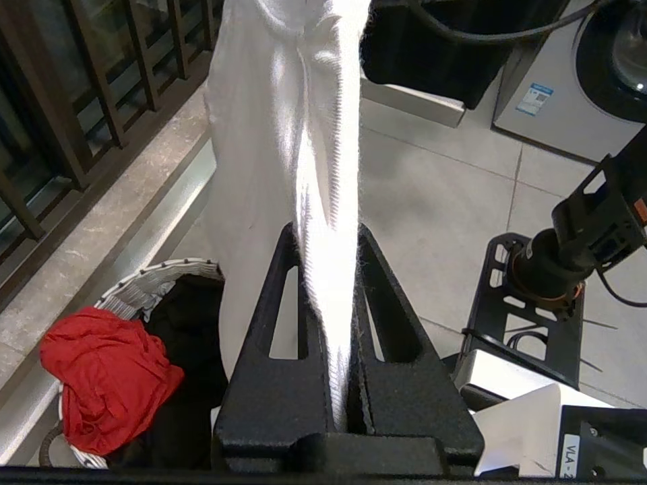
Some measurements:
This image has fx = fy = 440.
How much distance separates the camera from the laundry basket @ <150, 286>? Report lengths in millimeters.
~787 mm
How much distance separates the camera from the spot at pixel <422, 211>? Report lengths in millimeters.
~1474 mm
How much distance separates the camera from the spot at pixel <579, 89>? Report lengths in millimeters.
~1500 mm
How much distance separates the camera from the spot at pixel <12, 373>? Report lengths in millimeters.
~709 mm
How much distance separates the camera from the spot at pixel <530, 188>? Report lengths in millimeters.
~1592 mm
How much distance separates the camera from the spot at pixel <196, 131>? Report lengths in millimeters.
~1068 mm
i need the depth for the spot at pixel <500, 273>
Report lengths in millimeters.
~732 mm
Estimate the camera's range to the spot at pixel <138, 370>. Report lengths in millimeters.
~664 mm
